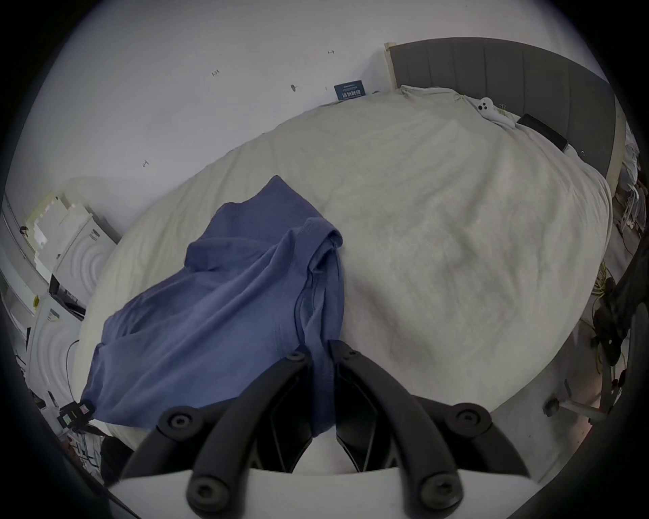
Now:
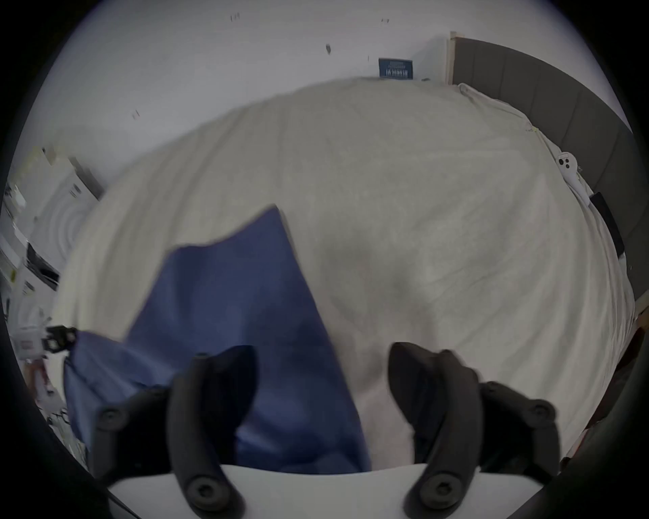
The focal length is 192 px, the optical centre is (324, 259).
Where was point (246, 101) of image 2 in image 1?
[241, 144]
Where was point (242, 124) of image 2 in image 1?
[247, 156]
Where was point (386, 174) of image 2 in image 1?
[338, 151]
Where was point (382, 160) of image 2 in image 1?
[336, 146]
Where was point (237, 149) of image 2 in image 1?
[250, 166]
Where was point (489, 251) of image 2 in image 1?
[398, 159]
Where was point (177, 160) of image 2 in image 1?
[203, 186]
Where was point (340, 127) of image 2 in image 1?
[312, 140]
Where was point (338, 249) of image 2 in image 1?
[316, 179]
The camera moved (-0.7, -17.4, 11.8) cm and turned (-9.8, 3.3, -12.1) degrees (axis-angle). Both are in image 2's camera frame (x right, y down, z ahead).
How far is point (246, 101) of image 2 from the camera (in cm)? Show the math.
Match in image 1: (241, 144)
Lens distortion: too large to triangulate
Estimated depth ≈ 62.2 cm
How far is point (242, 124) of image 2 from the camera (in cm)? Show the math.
Match in image 1: (247, 156)
Lens distortion: too large to triangulate
Estimated depth ≈ 36.6 cm
